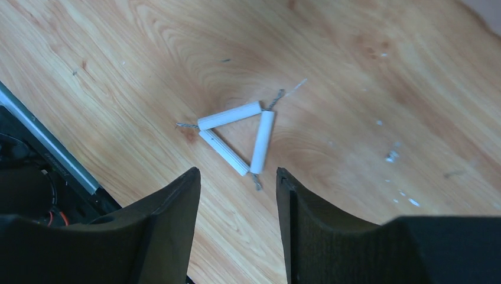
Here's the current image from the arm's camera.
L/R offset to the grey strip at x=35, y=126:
9.0 inches to the left.
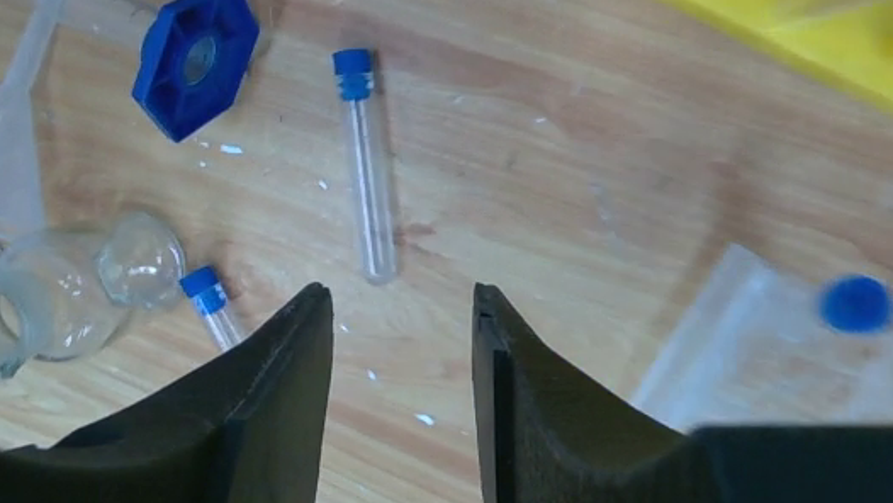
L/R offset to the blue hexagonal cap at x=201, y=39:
2.8 inches to the left.
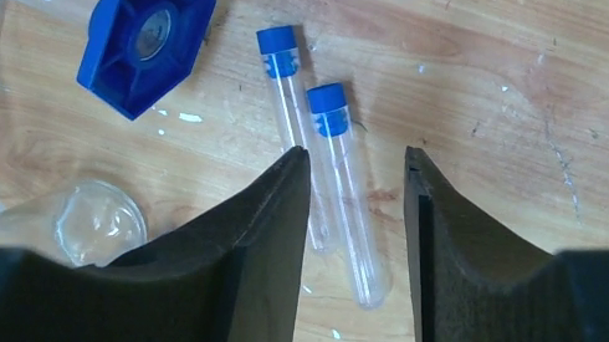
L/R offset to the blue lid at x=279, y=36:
1.1 inches to the left.
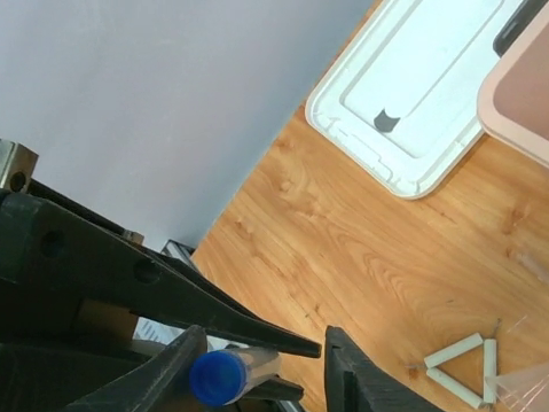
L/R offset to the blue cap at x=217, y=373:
0.4 inches to the left.
